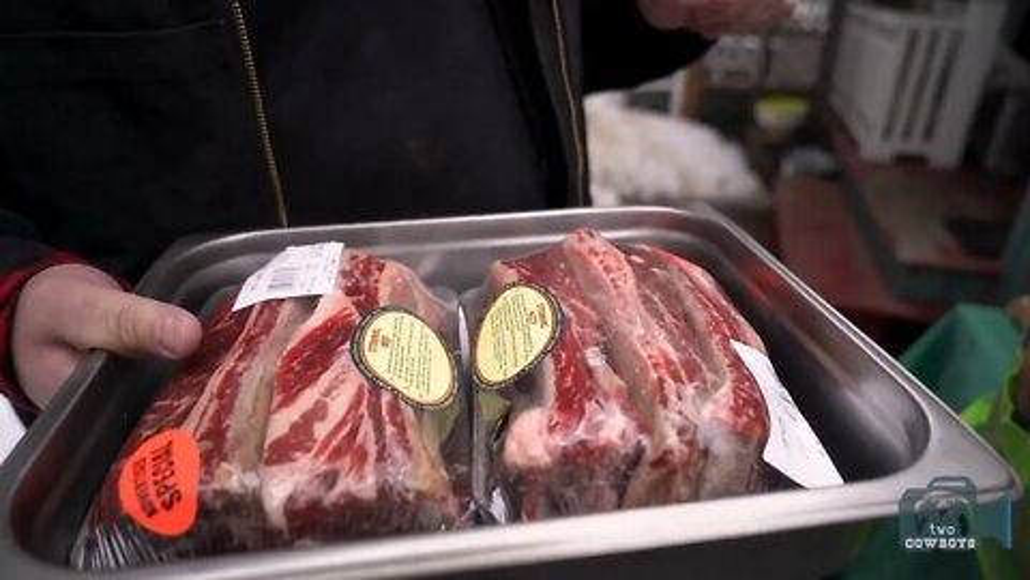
[INFO] est. length of the white price label @ (x=788, y=428): 9.0 centimeters.
[INFO] distance from camera to the white price label @ (x=788, y=428): 49.8 centimeters.
